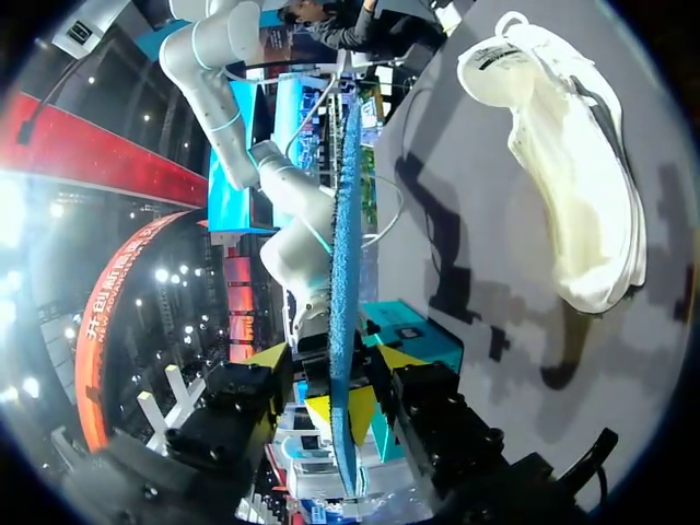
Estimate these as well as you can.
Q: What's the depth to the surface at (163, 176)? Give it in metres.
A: Close to 3.231 meters.
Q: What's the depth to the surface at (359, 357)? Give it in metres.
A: Close to 0.198 meters.
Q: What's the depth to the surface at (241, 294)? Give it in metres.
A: Close to 6.122 meters.
